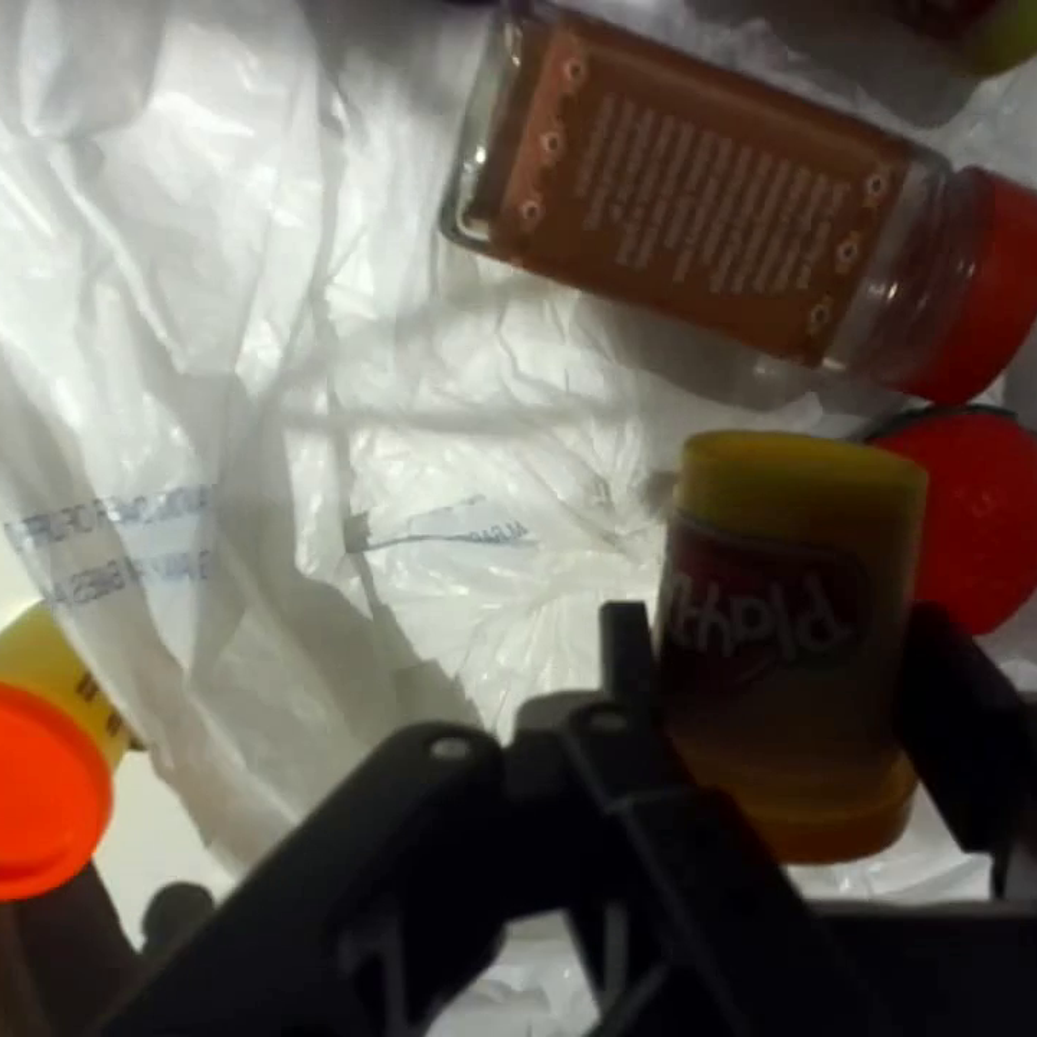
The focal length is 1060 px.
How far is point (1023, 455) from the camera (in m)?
0.219
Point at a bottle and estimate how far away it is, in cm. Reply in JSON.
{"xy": [667, 185], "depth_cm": 18.1}
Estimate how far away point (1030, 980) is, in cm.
8.8
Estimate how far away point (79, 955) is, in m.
0.296
